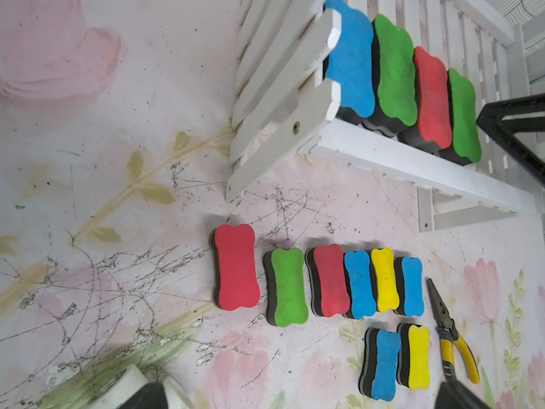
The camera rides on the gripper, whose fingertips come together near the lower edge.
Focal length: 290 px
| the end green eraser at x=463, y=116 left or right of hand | Right. |
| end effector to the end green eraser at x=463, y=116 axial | 7 inches. |
